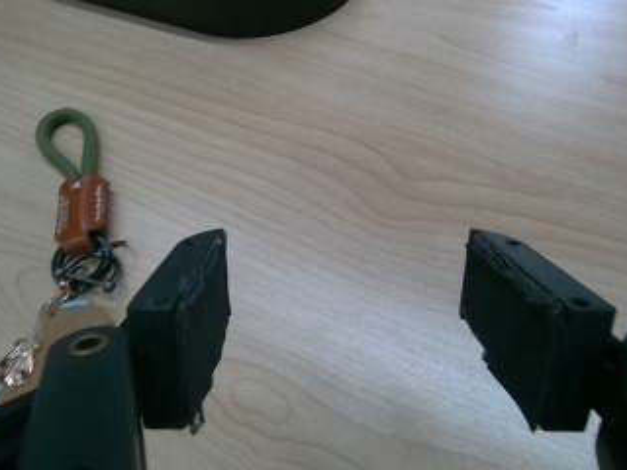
[request] From the camera's point of view, which is nearer: the surface at (253, 75) or the surface at (441, 235)?
[reply] The surface at (441, 235)
[request] I want to know how far the brown tag at (79, 214) is from the camera. Use centimeters.
[reply] 19.7 cm
[request] How far is the surface at (336, 275) from where the picture was taken? Use centimeters.
[reply] 18.5 cm
[request] Which of the surface at (2, 42) and the surface at (51, 333) is the camera farther from?
[reply] The surface at (2, 42)
[request] What's the depth of the surface at (578, 212) in this frame? Use centimeters.
[reply] 19.1 cm
[request] The surface at (69, 157): more than 40 cm from the lens or not? Return a boolean.
[reply] False
